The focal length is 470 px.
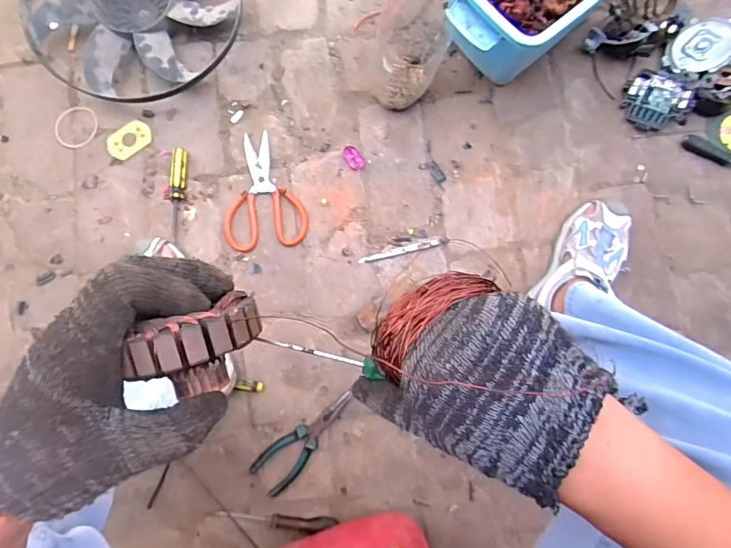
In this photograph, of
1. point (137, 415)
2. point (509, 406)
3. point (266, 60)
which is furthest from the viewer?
point (266, 60)

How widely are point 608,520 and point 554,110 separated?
0.719 meters

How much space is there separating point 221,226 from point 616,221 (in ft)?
2.025

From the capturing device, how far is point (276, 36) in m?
0.804

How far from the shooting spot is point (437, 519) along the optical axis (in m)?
0.711

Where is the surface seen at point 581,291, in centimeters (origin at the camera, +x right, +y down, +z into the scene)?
(26.6, 2.1, 57.7)

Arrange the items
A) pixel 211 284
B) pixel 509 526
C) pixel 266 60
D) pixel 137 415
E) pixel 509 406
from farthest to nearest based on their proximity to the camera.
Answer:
pixel 266 60 → pixel 509 526 → pixel 211 284 → pixel 137 415 → pixel 509 406

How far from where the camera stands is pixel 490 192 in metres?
0.769

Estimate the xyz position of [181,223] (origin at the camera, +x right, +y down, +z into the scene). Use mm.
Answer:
(-298, -82, 757)

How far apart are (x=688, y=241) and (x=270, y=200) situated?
26.90 inches

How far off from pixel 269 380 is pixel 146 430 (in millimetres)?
512

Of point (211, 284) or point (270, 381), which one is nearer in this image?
point (211, 284)

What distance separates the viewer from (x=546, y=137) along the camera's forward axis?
30.64 inches

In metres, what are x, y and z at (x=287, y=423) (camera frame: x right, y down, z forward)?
(-0.121, 0.233, 0.728)

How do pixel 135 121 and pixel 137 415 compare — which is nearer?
pixel 137 415

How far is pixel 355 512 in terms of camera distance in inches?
28.20

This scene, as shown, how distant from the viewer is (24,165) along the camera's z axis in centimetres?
77.6

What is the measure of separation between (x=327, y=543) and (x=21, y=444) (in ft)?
1.623

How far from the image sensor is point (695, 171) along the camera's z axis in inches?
30.47

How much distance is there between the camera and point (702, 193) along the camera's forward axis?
30.07 inches

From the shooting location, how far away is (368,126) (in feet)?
2.566

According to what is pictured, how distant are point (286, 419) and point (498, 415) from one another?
578mm

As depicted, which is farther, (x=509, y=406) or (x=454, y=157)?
(x=454, y=157)
